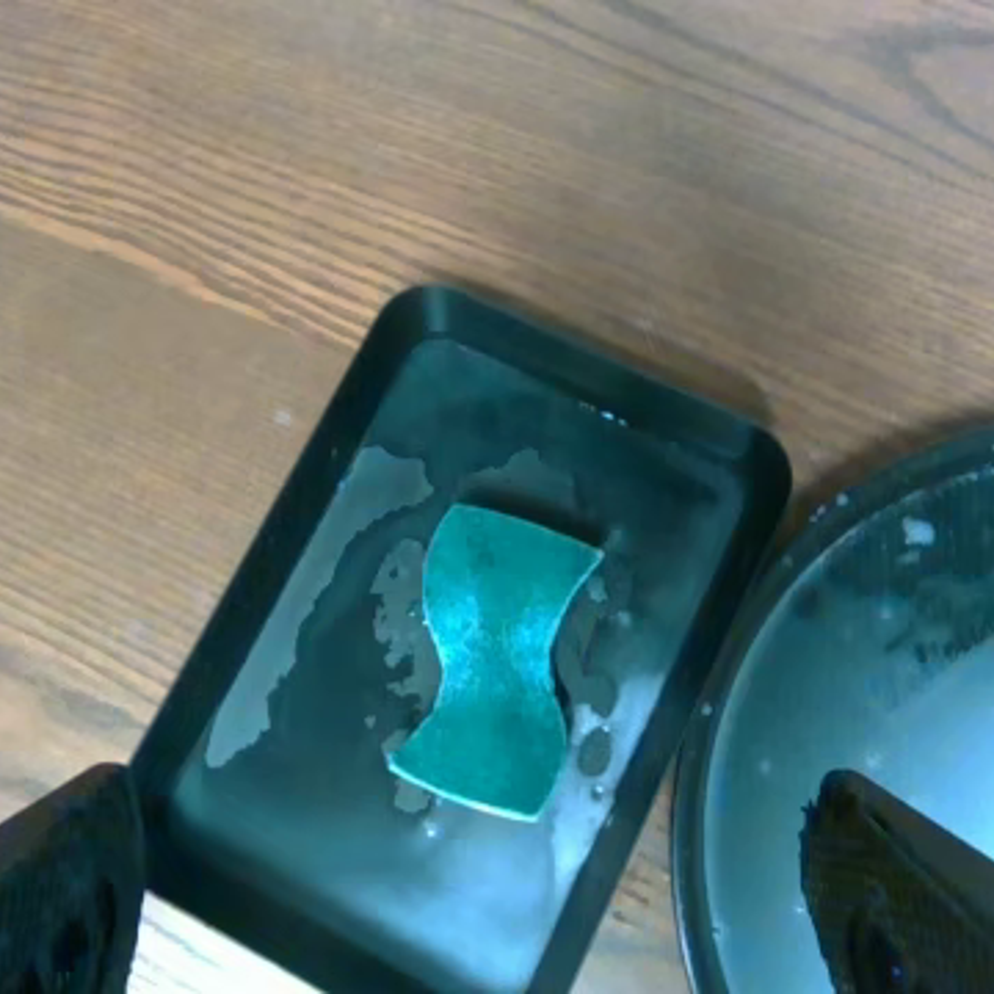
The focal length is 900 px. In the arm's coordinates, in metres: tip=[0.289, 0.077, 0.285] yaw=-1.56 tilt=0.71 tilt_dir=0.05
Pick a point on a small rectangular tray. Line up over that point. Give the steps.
Small rectangular tray: pixel (396, 893)
Where the gripper would land: (493, 753)
Gap right in the picture ≈ -0.041 m
Gap up in the picture ≈ -0.057 m
Picture right, in the arm's axes = (cos(yaw), sin(yaw)) = (cos(-1.56), sin(-1.56)) = (0.011, -1.000)
Picture up, in the arm's axes = (-sin(yaw), cos(yaw)) = (1.000, 0.011)
Move = gap right × picture right + gap up × picture up = -0.041 × (0.011, -1.000) + (-0.057) × (1.000, 0.011) = (-0.057, 0.040) m
New position = tip + move = (0.289, 0.077) + (-0.057, 0.040) = (0.232, 0.117) m
Distance to move = √((-0.057)² + 0.040²) = 0.070 m
Lined up to begin with (within 0.02 m)? 0.070 ≥ 0.02, so no
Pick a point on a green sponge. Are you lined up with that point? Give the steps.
Green sponge: pixel (506, 570)
Where the gripper would land: (493, 753)
Gap right in the picture ≈ 0.005 m
Gap up in the picture ≈ 0.072 m
Picture right, in the arm's axes = (cos(yaw), sin(yaw)) = (cos(-1.56), sin(-1.56)) = (0.011, -1.000)
Picture up, in the arm's axes = (-sin(yaw), cos(yaw)) = (1.000, 0.011)
Move = gap right × picture right + gap up × picture up = 0.005 × (0.011, -1.000) + 0.072 × (1.000, 0.011) = (0.072, -0.004) m
New position = tip + move = (0.289, 0.077) + (0.072, -0.004) = (0.361, 0.073) m
Distance to move = √(0.072² + (-0.004)²) = 0.072 m
Lined up (within 0.02 m)? 0.072 ≥ 0.02, so no
